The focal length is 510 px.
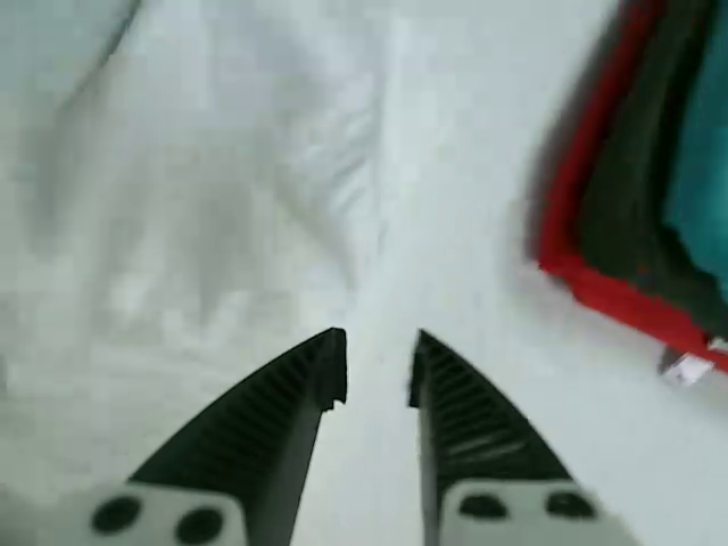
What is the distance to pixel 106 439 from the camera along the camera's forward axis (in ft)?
0.606

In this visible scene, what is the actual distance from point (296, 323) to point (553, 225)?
0.359 feet

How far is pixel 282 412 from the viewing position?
0.102 m

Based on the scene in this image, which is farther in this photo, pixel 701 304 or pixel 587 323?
pixel 587 323

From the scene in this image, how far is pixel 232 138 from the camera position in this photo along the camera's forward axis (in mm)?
193

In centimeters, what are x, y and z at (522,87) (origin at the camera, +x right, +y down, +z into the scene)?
(6.1, -7.7, 21.4)

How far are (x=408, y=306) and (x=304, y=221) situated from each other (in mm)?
54

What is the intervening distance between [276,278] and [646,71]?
0.531 feet

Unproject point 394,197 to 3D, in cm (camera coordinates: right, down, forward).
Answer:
(0.8, -3.0, 20.5)

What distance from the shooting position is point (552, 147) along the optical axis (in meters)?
0.217

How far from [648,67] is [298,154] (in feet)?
0.452

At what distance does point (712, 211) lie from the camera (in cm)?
16.8

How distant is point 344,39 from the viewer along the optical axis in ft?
0.653

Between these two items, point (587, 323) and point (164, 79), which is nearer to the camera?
point (164, 79)

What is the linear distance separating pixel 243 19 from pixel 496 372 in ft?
0.557

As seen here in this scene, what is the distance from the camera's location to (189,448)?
0.294 ft

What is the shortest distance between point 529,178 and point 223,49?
0.429 ft

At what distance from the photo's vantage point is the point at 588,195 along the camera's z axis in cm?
19.4

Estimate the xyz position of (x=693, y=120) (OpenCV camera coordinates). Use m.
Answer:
(0.112, -0.054, 0.182)

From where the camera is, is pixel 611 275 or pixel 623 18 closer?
pixel 611 275

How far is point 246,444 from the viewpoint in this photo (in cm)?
9.2
